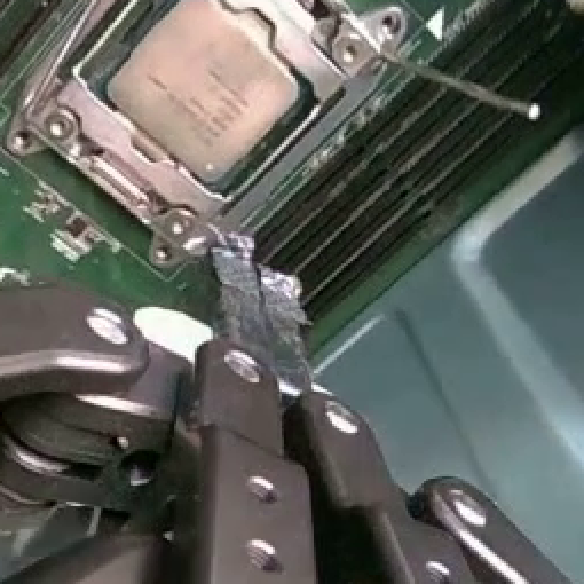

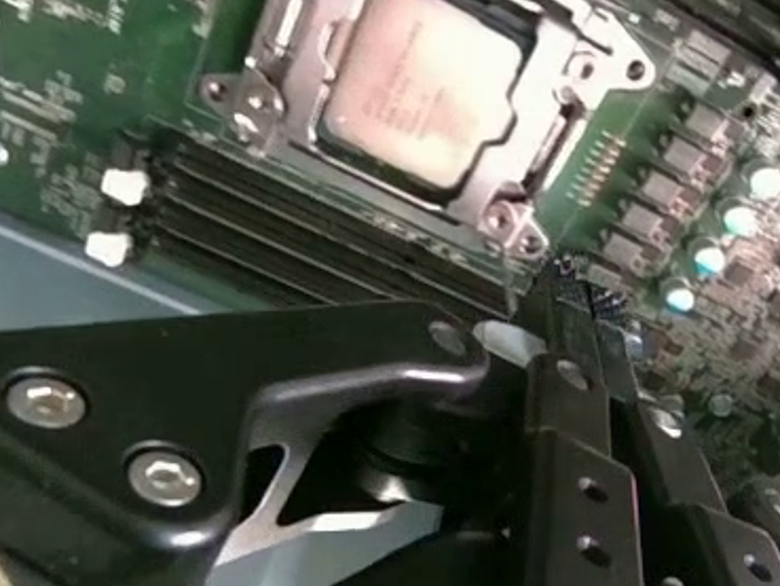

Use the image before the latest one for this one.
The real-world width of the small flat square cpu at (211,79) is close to 43 mm.
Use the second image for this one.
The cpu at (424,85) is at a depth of 210 mm.
